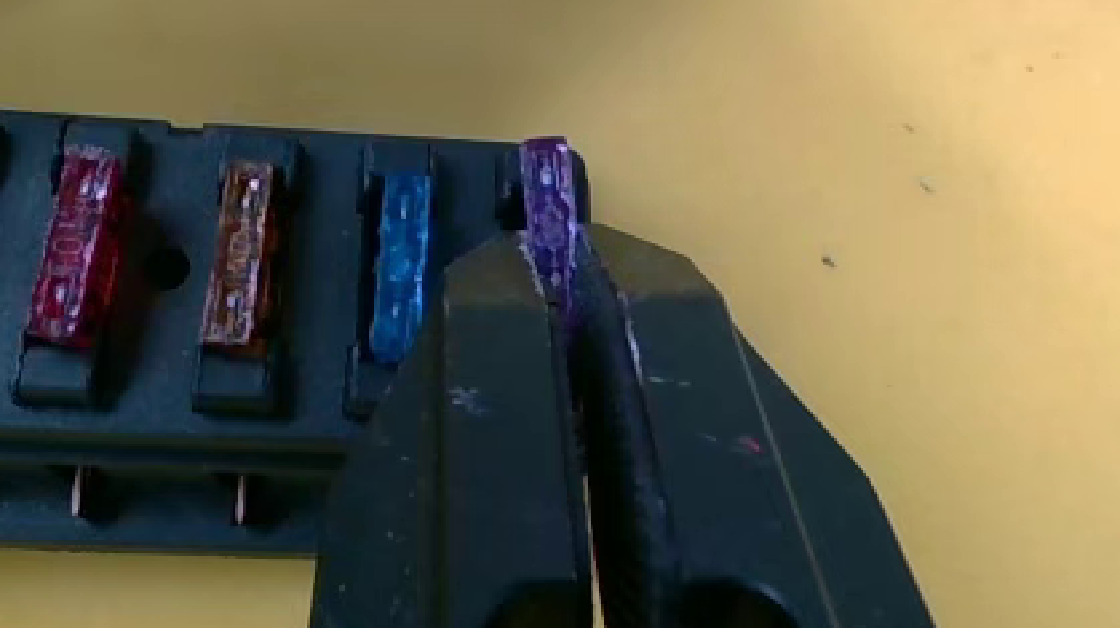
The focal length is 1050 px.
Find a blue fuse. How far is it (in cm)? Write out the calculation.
Location: (402, 231)
Opposite edges: (392, 364), (408, 175)
Apparent span = √((408 − 392)² + (364 − 175)²) = 190 px
Physical span ≈ 2.2 cm
Distance = focal length × physical span ÷ apparent span = 1050 × 2.2 ÷ 190 = 12.2 cm
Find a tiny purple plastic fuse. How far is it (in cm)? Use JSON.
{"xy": [546, 161], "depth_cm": 10.8}
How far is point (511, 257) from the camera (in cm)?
9.4
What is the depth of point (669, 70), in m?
0.163
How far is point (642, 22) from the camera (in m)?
0.165
